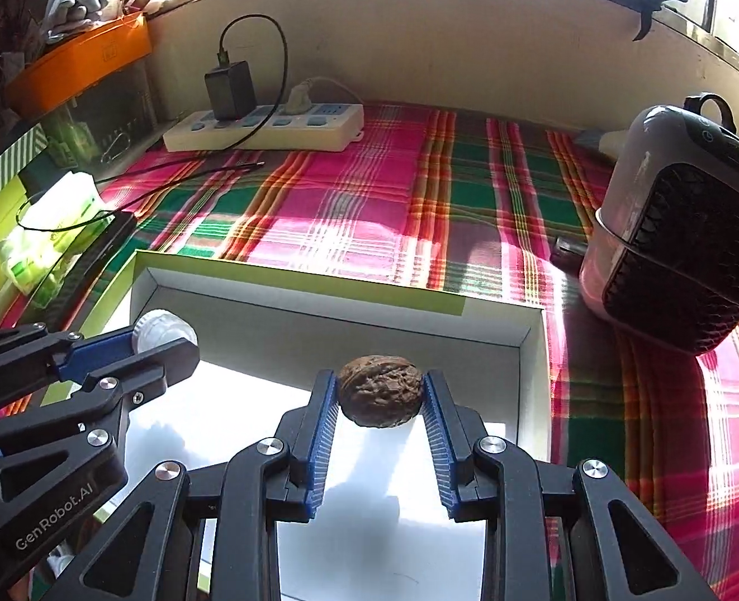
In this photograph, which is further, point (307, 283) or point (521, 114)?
point (521, 114)

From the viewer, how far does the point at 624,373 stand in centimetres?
15.4

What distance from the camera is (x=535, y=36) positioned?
27.1 centimetres

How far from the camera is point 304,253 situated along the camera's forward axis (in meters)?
0.224

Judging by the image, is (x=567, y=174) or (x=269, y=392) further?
(x=567, y=174)

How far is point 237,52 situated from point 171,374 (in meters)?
0.460

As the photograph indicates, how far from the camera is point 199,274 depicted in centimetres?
18.6

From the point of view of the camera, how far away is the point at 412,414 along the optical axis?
0.362 feet

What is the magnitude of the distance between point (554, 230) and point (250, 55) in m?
0.440

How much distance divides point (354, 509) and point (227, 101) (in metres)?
0.397

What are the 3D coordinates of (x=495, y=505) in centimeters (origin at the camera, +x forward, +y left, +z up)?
(6.2, -2.7, -4.5)

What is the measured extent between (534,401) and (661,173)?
0.379 ft

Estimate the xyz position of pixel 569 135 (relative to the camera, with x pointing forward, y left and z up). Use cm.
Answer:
(33.6, -24.5, 20.2)

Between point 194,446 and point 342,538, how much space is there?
84mm

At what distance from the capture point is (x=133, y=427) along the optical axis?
0.489ft

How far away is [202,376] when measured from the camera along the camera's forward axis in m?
0.168

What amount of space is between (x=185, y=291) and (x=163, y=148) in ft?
1.028

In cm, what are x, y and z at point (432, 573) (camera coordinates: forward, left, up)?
(10.7, -2.5, -11.2)

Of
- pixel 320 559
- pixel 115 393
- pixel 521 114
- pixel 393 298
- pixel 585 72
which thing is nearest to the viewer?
pixel 115 393

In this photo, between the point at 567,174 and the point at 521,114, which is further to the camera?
the point at 521,114

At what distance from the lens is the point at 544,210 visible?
0.246 metres

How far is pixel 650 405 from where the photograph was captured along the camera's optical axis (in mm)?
139

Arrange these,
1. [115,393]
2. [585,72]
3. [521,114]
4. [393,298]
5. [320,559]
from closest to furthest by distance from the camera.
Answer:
[115,393] → [320,559] → [393,298] → [585,72] → [521,114]
